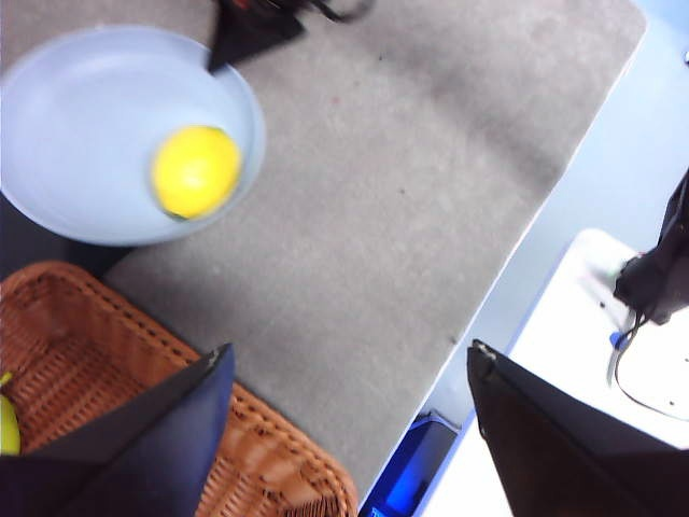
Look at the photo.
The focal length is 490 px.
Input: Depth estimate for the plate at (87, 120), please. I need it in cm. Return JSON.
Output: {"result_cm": 46.8}
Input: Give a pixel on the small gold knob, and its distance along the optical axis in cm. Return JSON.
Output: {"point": null, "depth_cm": null}
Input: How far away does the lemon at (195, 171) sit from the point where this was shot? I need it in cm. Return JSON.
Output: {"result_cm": 41.8}
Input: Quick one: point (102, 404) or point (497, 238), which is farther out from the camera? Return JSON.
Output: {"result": "point (497, 238)"}
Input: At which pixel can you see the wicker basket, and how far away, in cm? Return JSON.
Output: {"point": [98, 367], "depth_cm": 38.0}
